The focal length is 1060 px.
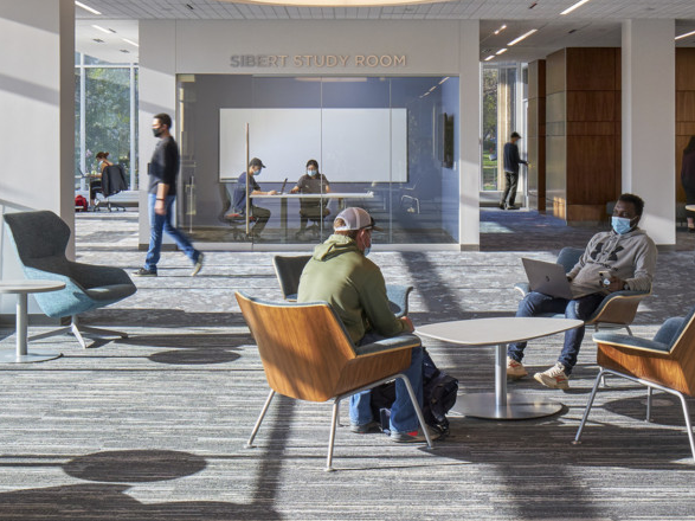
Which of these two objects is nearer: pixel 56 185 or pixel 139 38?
pixel 56 185

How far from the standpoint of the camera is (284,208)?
669 inches

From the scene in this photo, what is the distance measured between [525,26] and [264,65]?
4.52m

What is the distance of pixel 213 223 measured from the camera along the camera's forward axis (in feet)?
56.2

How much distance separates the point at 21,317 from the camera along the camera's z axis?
827cm

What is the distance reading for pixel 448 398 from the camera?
617 centimetres

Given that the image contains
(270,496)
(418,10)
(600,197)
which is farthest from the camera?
(600,197)

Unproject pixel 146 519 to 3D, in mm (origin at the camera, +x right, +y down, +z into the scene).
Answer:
(-873, 1121, 4911)

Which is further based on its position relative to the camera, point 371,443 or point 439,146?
point 439,146

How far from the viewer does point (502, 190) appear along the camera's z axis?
2774cm

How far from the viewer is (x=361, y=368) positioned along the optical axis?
5514 millimetres

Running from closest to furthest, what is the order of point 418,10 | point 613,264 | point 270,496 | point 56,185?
point 270,496 → point 613,264 → point 56,185 → point 418,10

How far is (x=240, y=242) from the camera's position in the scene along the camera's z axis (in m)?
17.1

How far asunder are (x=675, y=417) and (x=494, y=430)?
1117mm

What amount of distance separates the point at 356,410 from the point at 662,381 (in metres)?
1.77

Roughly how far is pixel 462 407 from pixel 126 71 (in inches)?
961

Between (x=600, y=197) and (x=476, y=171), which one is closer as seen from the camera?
(x=476, y=171)

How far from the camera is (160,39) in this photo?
16434 millimetres

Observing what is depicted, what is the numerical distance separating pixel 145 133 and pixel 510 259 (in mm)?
6293

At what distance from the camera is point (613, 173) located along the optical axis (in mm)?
21427

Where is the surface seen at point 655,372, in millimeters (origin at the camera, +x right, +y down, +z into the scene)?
(1641, 590, 5628)

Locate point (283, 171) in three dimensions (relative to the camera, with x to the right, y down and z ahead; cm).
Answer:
(-99, -143, 1683)

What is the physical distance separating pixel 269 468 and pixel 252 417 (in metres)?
1.04
